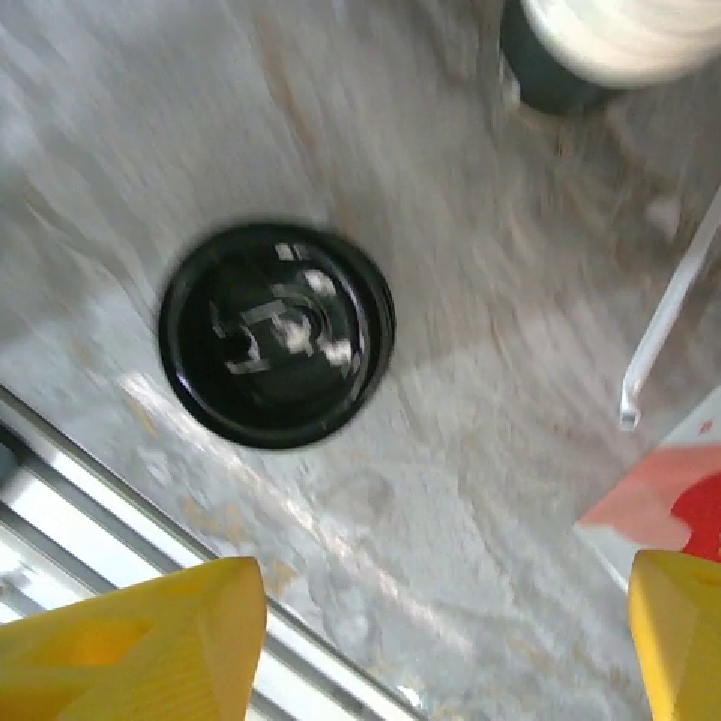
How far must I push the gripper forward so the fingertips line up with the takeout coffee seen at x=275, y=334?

about 6.0 in

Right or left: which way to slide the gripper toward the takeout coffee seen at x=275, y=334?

left

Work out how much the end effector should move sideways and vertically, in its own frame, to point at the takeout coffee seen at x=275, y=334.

left 2.7 in / down 0.8 in

